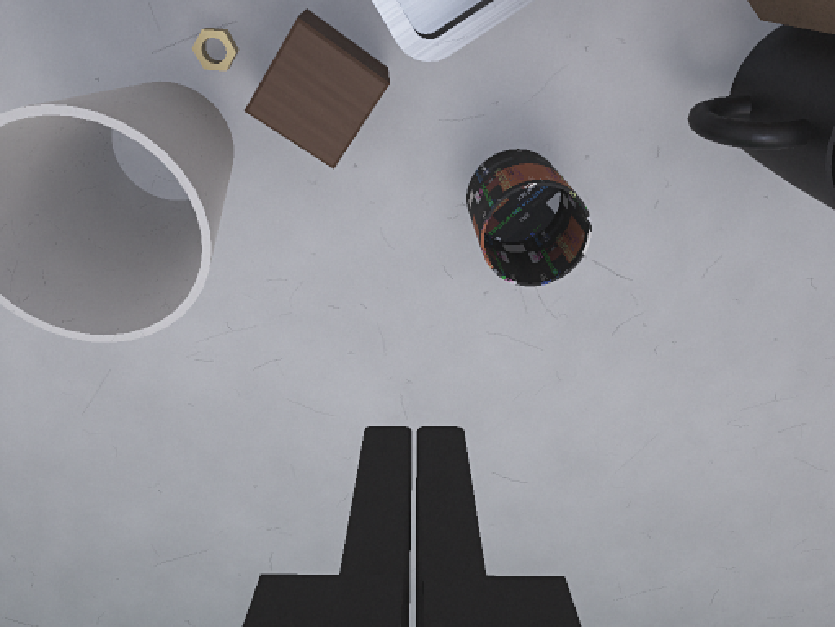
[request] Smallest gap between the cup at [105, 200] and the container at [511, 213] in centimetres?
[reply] 10.7 cm
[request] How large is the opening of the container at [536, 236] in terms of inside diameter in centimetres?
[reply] 4.6 cm
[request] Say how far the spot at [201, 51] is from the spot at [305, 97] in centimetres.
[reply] 5.9 cm
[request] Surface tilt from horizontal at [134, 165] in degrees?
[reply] 0 degrees
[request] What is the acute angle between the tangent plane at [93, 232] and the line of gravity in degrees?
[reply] 7 degrees
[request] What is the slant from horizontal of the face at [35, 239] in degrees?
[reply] 83 degrees
